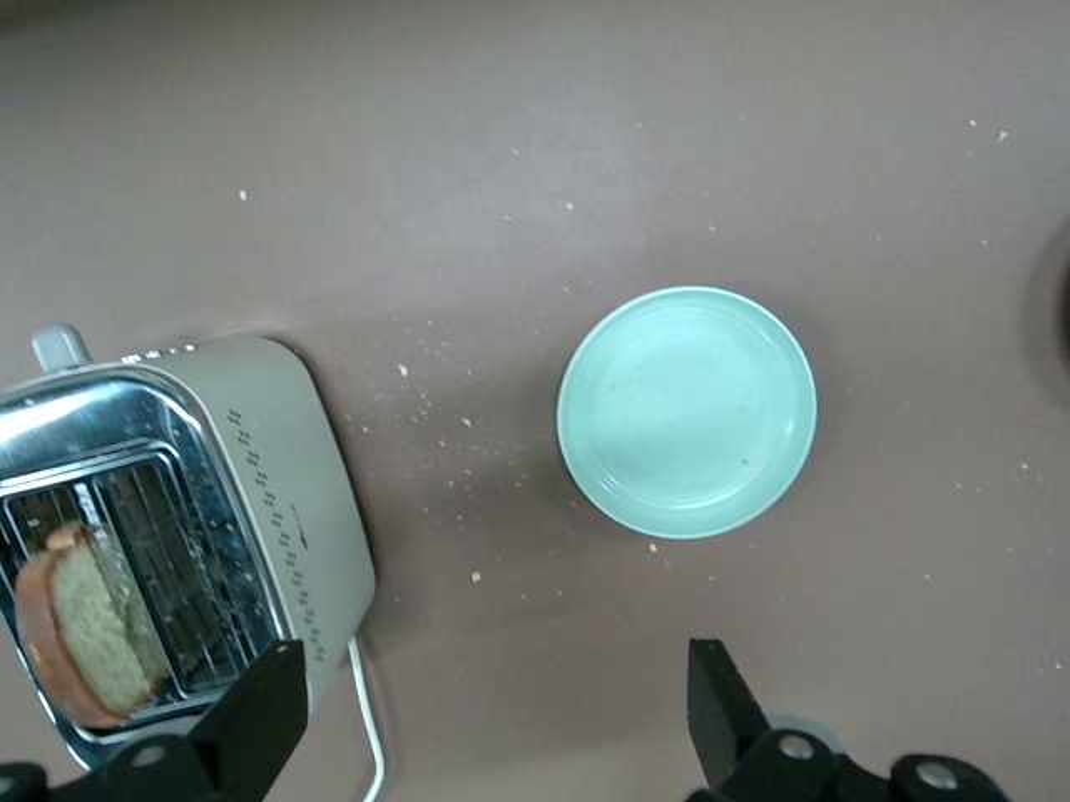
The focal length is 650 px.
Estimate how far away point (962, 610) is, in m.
0.554
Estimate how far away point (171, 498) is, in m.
0.351
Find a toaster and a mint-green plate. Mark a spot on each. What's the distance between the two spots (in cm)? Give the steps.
Toaster: at (194, 455), depth ≈ 34.6 cm
Mint-green plate: at (689, 400), depth ≈ 51.6 cm
Gap across the image ≈ 30.6 cm
Depth gap = 51.6 - 34.6 = 17.0 cm
Distance = sqrt(gap across the image^2 + depth gap^2) = sqrt(30.6^2 + 17.0^2) = 35.0 cm
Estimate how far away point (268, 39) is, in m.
0.470
